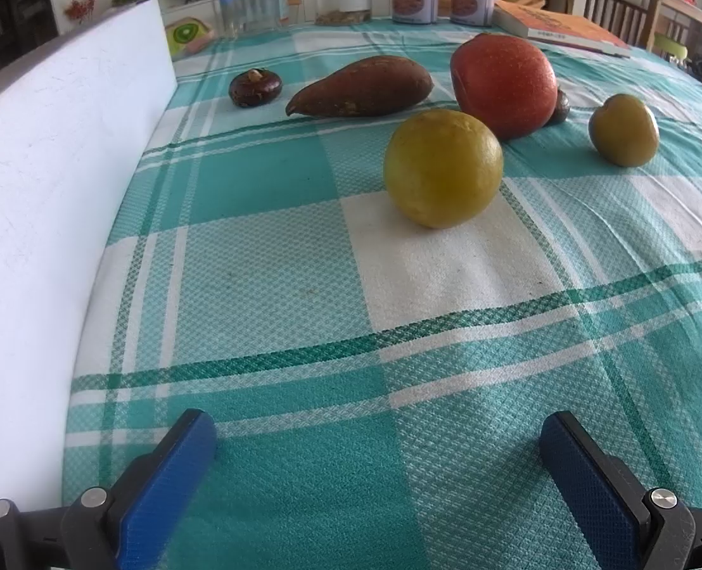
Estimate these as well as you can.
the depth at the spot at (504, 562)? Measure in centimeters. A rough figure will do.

8 centimeters

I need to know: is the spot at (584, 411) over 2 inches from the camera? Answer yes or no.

Yes

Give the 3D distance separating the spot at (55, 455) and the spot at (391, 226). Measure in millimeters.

162 millimeters

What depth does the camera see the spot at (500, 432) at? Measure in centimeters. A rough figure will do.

10 centimeters

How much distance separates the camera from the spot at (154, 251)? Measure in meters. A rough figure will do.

0.17 meters

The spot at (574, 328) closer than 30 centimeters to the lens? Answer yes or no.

Yes

